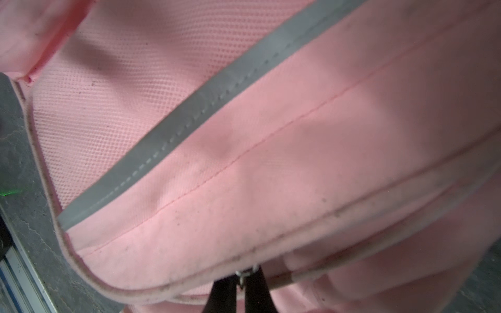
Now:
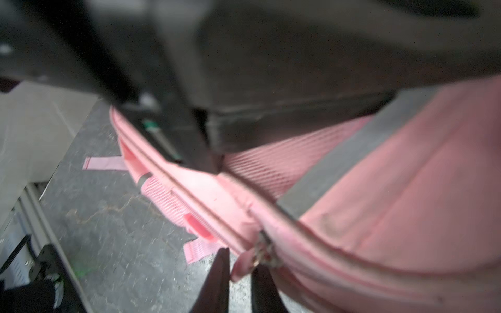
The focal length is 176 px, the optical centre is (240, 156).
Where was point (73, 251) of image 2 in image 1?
out of view
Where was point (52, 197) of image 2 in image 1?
out of view
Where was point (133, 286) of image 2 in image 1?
hidden
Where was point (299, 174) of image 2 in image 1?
moved
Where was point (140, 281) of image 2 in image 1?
hidden
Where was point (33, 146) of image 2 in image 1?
out of view
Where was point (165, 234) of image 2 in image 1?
hidden
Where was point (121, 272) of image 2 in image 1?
[43, 203]
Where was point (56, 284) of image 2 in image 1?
out of view
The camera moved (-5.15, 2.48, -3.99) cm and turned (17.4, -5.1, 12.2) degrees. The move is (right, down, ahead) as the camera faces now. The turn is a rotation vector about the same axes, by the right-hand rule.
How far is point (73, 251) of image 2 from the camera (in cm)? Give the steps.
Match in image 1: out of view, so can't triangulate
Estimated depth ≈ 34.9 cm
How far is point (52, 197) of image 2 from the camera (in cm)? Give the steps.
Match in image 1: out of view, so can't triangulate
Estimated depth ≈ 42.3 cm
